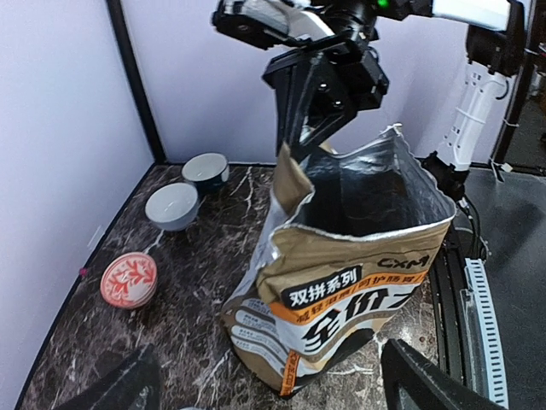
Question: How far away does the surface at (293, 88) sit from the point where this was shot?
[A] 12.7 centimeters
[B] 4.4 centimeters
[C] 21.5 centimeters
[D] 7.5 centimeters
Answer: [C] 21.5 centimeters

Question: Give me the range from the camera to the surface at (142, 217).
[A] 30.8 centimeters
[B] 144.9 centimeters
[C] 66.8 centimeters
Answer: [C] 66.8 centimeters

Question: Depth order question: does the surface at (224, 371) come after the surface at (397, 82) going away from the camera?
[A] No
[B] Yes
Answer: [A] No

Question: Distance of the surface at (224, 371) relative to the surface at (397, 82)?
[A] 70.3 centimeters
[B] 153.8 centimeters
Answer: [A] 70.3 centimeters

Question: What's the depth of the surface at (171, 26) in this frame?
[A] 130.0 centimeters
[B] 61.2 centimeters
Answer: [B] 61.2 centimeters

